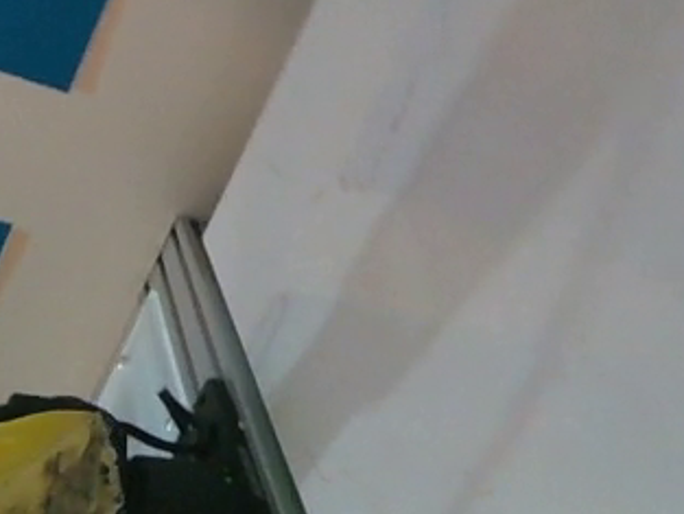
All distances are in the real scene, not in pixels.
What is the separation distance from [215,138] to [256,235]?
0.512 ft

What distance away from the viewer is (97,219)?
776 mm

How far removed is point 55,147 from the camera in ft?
2.399

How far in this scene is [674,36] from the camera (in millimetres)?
331

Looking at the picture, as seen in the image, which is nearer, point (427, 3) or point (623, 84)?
point (623, 84)

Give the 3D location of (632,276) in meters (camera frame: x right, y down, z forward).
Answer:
(0.112, 0.008, 0.324)

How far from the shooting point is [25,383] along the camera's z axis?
840mm

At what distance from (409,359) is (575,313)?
11.6 cm

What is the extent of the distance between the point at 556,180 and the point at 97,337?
0.570m

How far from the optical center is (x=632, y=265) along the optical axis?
32.5 cm

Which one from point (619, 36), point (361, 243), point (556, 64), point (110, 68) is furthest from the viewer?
point (110, 68)

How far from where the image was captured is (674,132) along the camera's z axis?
0.320m

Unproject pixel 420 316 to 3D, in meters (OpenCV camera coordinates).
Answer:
(0.041, 0.029, 0.443)

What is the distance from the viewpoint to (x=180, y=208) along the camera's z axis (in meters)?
0.793

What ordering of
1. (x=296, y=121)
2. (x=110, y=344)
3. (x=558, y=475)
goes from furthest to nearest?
(x=110, y=344) > (x=296, y=121) > (x=558, y=475)

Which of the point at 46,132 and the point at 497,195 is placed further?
the point at 46,132

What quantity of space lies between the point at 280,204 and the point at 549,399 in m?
0.318

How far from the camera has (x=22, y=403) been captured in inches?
19.20

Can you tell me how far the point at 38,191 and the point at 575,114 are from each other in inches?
20.18

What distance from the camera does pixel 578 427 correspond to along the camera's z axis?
333 mm

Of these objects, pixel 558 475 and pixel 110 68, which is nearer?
pixel 558 475

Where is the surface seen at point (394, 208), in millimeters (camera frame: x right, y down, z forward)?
(31, -28, 489)

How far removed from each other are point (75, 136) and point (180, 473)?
32.4cm
